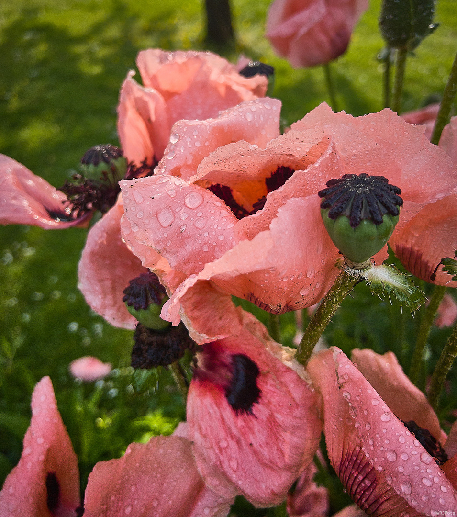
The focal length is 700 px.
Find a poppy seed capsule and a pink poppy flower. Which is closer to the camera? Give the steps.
Poppy seed capsule: at (360, 213), depth ≈ 20.4 cm
Pink poppy flower: at (250, 414), depth ≈ 26.1 cm
Depths: 20.4 < 26.1
Closer: poppy seed capsule
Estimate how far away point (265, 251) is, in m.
0.202
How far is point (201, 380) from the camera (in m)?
0.280
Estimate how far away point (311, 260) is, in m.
0.221
